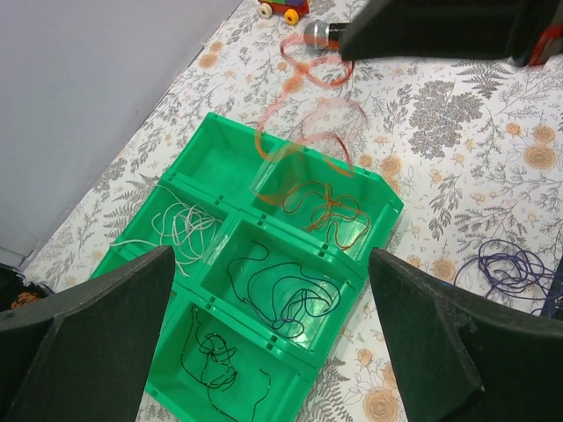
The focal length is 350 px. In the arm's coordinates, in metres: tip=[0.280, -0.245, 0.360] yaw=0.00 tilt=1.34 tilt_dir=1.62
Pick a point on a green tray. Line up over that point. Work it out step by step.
Green tray: at (179, 390)
Spot straight below the gripper: (321, 336)
Gap right in the image ≈ -0.177 m
Gap up in the image ≈ -0.060 m
Image right, in the arm's axes = (cos(yaw), sin(yaw)) = (cos(0.00), sin(0.00)) = (1.000, 0.000)
Image up, in the arm's axes = (-sin(yaw), cos(yaw)) = (0.000, 1.000)
Move = gap right × image right + gap up × image up = -0.177 × (1.000, 0.000) + (-0.060) × (0.000, 1.000) = (-0.177, -0.060) m
Target = tip + move = (0.280, -0.245) + (-0.177, -0.060) = (0.103, -0.305) m
Distance to move = √((-0.177)² + (-0.060)²) = 0.187 m
Already lined up (within 0.02 m)? 0.187 ≥ 0.02, so no
